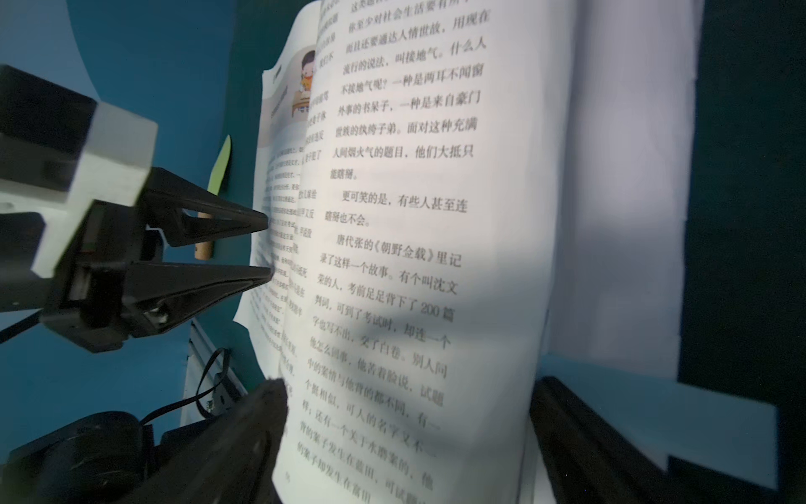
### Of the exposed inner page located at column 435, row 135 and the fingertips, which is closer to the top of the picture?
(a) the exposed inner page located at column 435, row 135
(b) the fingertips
(a) the exposed inner page located at column 435, row 135

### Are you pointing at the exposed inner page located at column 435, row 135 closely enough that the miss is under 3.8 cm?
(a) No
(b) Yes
(a) No

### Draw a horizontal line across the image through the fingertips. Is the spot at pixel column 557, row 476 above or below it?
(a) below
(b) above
(a) below

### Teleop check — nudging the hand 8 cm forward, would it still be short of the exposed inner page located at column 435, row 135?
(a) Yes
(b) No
(b) No

